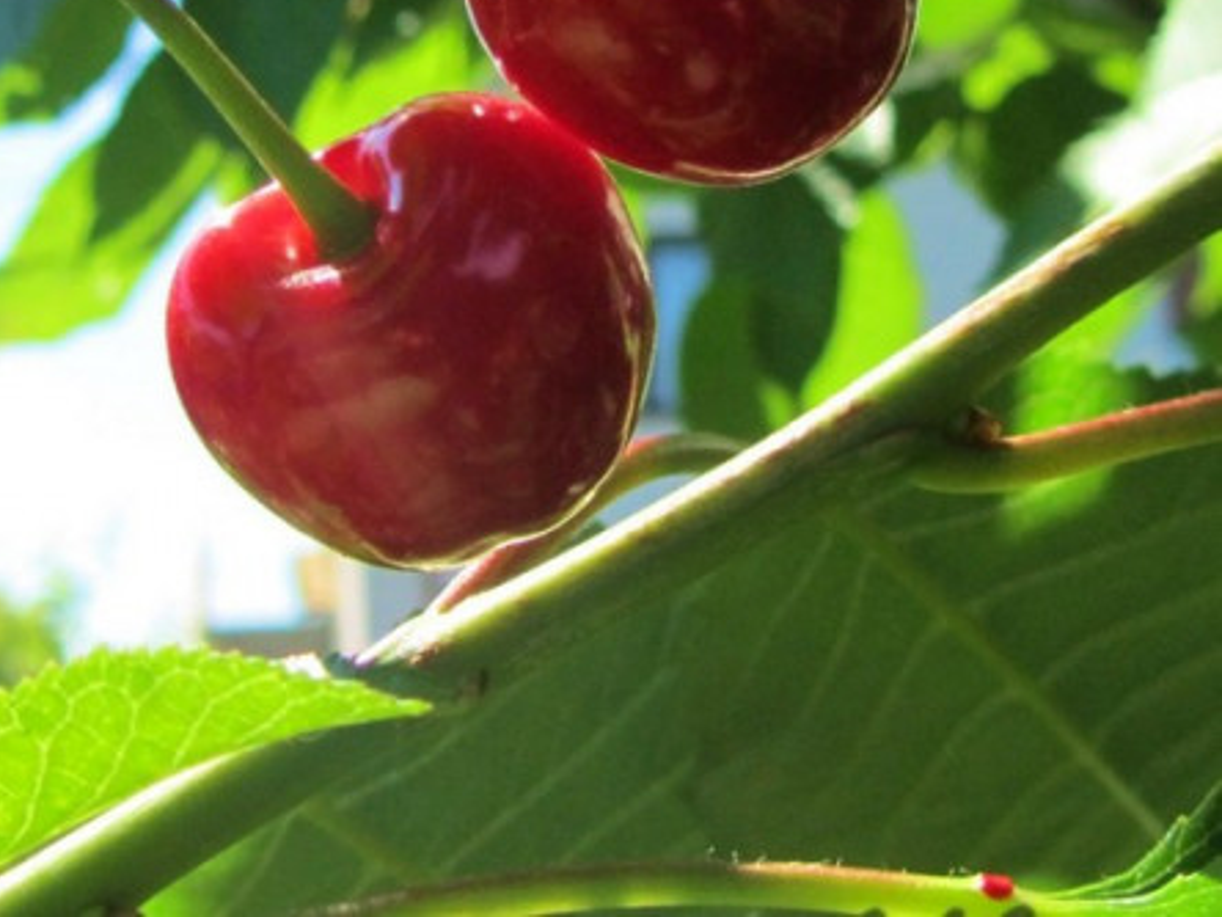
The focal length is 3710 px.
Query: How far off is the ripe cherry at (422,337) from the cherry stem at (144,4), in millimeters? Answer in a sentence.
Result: The estimated distance from the ripe cherry at (422,337) to the cherry stem at (144,4) is 22 mm.
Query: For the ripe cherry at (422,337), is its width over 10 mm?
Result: Yes
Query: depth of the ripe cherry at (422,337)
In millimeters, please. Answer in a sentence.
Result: Measured from the camera, the ripe cherry at (422,337) is 170 mm away.
